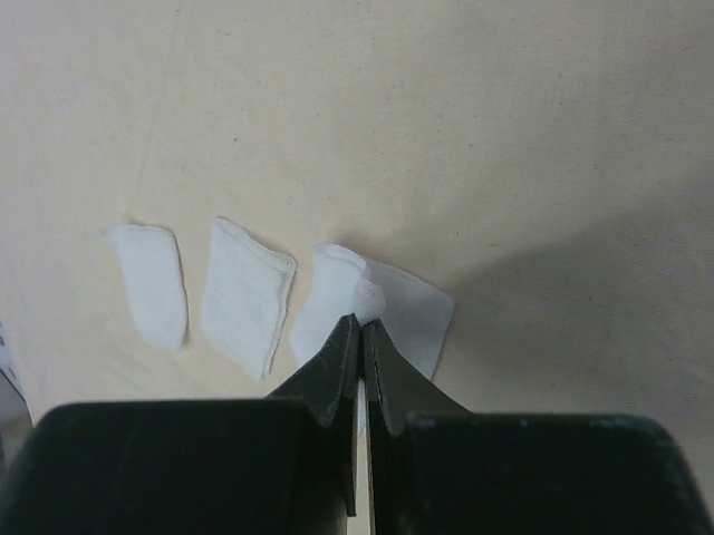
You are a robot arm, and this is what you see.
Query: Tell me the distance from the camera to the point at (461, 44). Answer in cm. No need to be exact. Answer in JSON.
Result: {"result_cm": 12}
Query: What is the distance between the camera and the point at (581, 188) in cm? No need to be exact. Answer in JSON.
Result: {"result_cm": 11}
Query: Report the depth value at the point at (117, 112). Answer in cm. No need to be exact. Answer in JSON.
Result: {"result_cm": 21}
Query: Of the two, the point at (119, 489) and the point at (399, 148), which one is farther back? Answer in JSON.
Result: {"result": "point at (399, 148)"}
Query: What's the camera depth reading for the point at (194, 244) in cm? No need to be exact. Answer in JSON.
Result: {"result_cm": 21}
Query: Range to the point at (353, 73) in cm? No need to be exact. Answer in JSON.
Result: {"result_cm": 14}
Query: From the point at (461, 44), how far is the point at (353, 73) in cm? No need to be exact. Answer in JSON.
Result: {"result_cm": 4}
